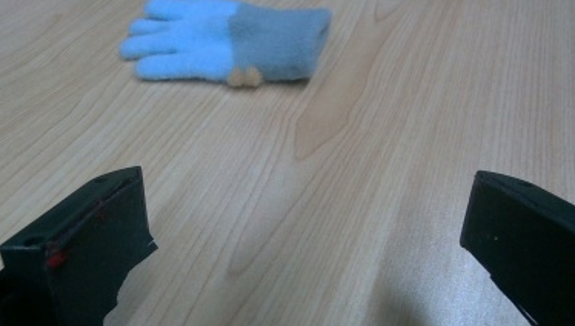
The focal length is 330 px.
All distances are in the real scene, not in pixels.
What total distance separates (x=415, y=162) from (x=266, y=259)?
0.079 m

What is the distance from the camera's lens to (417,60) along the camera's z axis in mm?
196

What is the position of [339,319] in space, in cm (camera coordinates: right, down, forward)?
(1.7, 5.2, 11.0)

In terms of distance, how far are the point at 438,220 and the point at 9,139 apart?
21.0cm

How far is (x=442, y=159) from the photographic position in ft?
0.496

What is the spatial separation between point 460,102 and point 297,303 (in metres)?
0.131

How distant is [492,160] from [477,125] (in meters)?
0.022

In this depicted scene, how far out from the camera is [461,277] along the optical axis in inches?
4.65

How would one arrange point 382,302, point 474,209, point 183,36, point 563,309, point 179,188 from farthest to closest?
point 183,36, point 179,188, point 382,302, point 474,209, point 563,309

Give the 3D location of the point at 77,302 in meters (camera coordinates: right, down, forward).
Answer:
(-0.040, 0.027, 0.061)

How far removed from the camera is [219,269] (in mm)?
121

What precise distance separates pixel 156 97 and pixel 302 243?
118mm

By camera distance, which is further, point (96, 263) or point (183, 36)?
point (183, 36)

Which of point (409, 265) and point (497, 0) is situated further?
point (497, 0)

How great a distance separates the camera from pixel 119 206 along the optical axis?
7.6 cm

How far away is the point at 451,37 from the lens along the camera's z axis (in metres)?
0.210

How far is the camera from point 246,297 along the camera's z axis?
115 millimetres

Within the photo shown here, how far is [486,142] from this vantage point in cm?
15.7

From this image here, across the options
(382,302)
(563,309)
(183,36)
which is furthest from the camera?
(183,36)

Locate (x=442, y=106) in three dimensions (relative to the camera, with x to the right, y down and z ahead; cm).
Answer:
(7.8, -2.8, 17.2)

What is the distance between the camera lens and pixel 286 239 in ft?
0.421

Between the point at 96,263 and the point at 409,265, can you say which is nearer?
the point at 96,263

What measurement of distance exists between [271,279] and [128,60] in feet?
0.548
